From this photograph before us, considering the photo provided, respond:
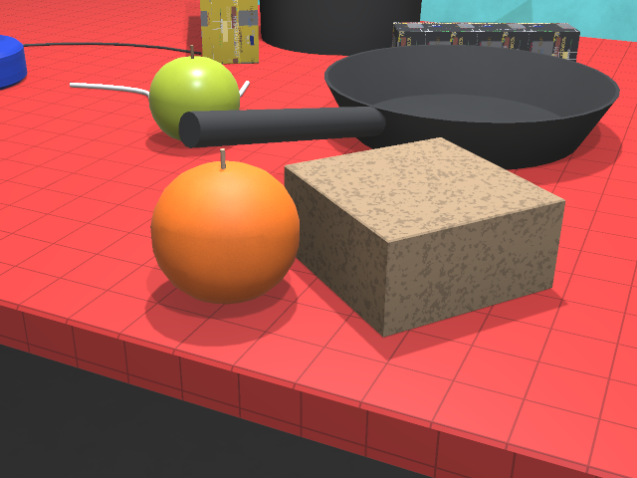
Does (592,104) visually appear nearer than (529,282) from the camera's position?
No

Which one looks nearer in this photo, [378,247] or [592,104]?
[378,247]

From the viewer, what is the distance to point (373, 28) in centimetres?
93.3

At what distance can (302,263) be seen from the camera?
0.485 meters

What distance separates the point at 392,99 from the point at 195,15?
1.534ft

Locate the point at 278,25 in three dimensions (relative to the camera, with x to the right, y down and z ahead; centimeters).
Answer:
(-4.6, -24.6, 95.7)

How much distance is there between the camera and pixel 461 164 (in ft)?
1.580

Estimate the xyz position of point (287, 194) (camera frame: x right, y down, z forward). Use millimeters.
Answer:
(-16, -23, 430)

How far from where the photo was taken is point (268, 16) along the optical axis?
3.181 feet

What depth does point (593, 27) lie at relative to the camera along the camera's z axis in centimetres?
111.8

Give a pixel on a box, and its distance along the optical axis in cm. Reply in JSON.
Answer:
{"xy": [423, 232], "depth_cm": 40.0}

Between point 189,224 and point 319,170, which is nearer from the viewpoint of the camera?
point 189,224

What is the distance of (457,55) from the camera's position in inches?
31.22

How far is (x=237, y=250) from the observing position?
402mm

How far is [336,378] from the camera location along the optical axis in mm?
383

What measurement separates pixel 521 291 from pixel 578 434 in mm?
114

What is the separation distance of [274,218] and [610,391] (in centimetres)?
17.7

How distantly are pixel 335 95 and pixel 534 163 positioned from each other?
163mm
